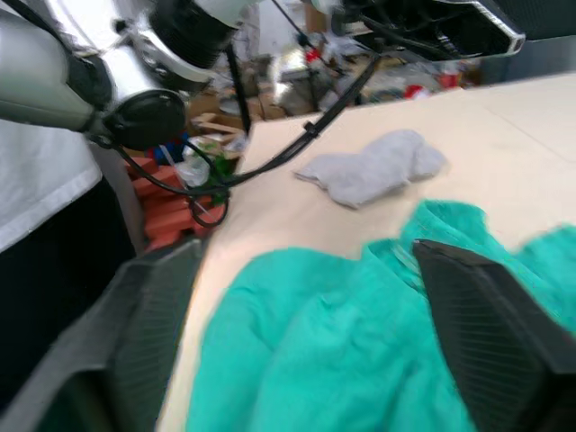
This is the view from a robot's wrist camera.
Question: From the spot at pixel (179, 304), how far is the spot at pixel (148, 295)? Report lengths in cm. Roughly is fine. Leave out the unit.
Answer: 2

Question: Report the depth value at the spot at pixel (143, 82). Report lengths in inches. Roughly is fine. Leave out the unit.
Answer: 11

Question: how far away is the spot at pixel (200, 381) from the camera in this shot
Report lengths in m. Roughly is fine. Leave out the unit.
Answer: 0.22

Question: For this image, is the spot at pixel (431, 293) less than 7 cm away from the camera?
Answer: No

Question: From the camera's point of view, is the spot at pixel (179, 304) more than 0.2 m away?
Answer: No

